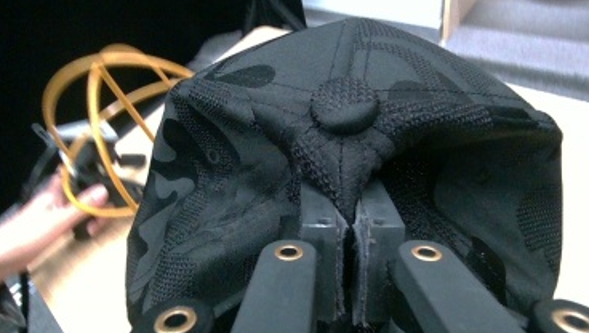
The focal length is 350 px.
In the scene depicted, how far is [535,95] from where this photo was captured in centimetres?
47.0

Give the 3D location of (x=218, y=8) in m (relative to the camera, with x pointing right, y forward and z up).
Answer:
(-0.359, 1.676, 0.748)

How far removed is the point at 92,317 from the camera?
0.43m

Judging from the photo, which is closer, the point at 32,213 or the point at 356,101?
the point at 356,101

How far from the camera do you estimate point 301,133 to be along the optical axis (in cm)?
10.5

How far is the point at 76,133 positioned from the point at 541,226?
47.4cm

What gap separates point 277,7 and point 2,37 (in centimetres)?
102.5

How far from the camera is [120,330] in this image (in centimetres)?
40.7

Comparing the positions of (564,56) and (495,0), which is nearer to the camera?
(564,56)

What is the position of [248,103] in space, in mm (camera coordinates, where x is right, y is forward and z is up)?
(-16, 123, 22)

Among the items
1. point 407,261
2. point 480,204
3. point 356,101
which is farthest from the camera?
point 480,204

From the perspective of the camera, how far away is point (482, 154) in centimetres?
12.6

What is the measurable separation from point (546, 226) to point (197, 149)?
14.8 centimetres

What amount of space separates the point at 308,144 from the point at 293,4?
1.67 metres

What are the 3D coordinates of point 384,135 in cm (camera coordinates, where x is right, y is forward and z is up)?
(2.7, 10.3, 0.9)

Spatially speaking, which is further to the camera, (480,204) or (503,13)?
(503,13)

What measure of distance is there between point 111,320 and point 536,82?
1.50m

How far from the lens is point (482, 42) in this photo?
1.49m

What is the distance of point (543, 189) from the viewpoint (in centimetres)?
13.6

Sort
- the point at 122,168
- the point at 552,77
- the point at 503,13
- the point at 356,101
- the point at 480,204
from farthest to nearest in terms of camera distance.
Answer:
the point at 503,13
the point at 552,77
the point at 122,168
the point at 480,204
the point at 356,101

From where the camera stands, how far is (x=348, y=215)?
0.301ft

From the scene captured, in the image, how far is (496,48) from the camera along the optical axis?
143.9cm
